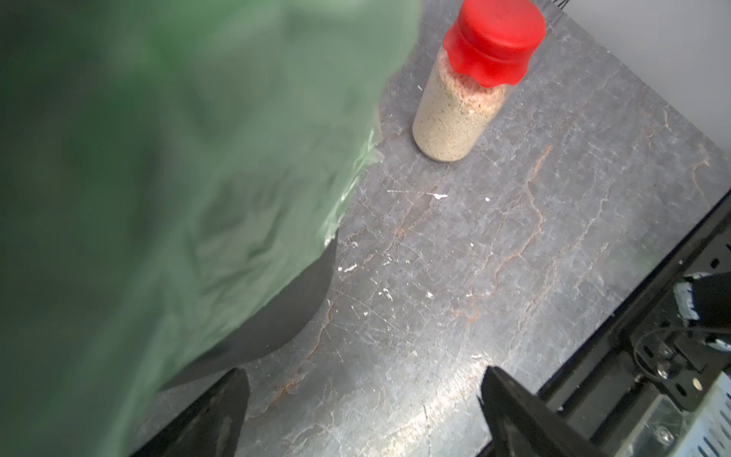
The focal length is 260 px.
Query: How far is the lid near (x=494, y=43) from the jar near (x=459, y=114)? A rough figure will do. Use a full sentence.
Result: The real-world distance between the lid near (x=494, y=43) and the jar near (x=459, y=114) is approximately 0.06 m.
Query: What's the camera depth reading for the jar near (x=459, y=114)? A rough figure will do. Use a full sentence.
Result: The camera is separated from the jar near (x=459, y=114) by 0.23 m.
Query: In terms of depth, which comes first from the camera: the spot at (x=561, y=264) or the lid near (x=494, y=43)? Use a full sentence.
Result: Between the spot at (x=561, y=264) and the lid near (x=494, y=43), the one closer to the camera is the lid near (x=494, y=43).
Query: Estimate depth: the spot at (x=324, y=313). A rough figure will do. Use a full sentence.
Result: In this image, the depth of the spot at (x=324, y=313) is roughly 0.23 m.
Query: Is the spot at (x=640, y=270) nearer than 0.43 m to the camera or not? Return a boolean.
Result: True
